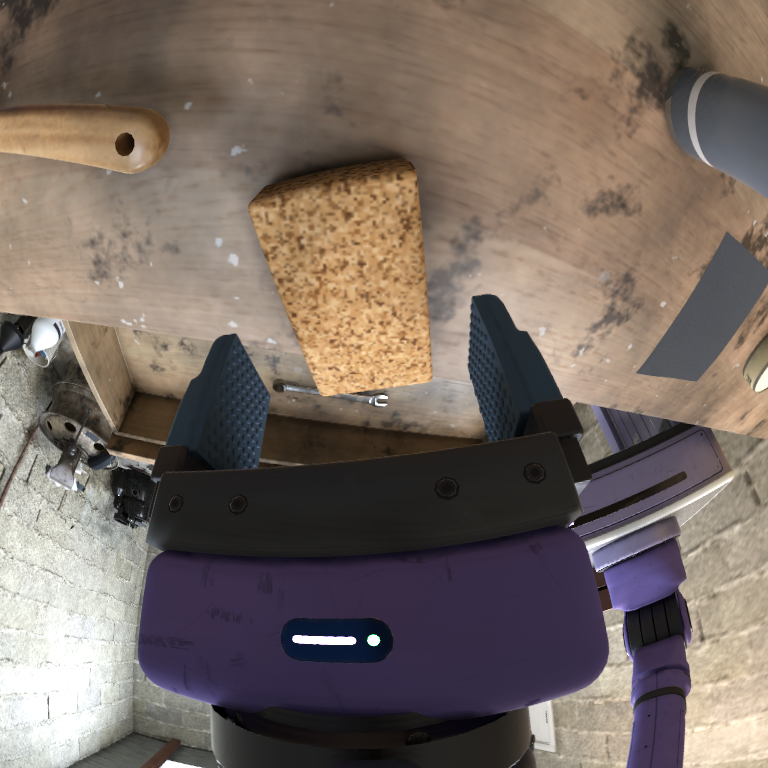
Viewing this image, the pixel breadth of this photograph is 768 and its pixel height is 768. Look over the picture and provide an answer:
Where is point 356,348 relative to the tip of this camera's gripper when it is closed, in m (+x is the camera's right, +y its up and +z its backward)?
(-0.003, 0.004, -0.028)

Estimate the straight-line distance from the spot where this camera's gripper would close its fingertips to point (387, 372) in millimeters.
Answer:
44

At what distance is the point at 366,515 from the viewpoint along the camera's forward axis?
60 millimetres

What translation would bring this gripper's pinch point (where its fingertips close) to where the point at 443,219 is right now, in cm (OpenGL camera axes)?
(3.7, 6.2, -1.0)

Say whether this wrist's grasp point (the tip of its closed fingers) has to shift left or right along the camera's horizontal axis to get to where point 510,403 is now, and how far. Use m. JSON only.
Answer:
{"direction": "right", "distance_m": 0.043}

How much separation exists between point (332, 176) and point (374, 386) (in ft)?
0.35

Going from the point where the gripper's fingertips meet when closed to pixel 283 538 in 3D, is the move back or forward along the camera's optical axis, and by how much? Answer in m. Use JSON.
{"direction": "back", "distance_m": 0.072}

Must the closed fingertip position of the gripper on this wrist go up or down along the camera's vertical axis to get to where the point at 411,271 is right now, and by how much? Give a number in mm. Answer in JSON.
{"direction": "up", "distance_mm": 32}

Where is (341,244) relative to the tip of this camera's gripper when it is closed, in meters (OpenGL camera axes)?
(-0.006, 0.039, 0.012)

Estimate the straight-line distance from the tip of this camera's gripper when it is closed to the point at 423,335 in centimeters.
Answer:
3.8

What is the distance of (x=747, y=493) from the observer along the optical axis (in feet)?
2.23

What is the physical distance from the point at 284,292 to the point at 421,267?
57 mm

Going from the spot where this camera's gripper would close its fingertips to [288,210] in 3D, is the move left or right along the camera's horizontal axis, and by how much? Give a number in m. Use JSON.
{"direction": "left", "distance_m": 0.024}

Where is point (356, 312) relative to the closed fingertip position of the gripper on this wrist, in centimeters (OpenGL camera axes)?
(-0.2, 1.8, -1.3)

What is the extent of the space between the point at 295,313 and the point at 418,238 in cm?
6.1

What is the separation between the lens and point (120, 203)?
0.11 meters

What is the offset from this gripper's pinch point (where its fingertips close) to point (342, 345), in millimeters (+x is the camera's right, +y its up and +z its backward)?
(-9, 5, -26)

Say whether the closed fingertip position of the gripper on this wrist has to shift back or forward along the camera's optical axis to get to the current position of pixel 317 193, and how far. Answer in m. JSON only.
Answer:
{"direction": "back", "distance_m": 0.027}

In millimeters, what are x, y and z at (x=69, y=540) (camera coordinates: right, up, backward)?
(-2087, -1039, -1390)

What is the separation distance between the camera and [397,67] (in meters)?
0.09
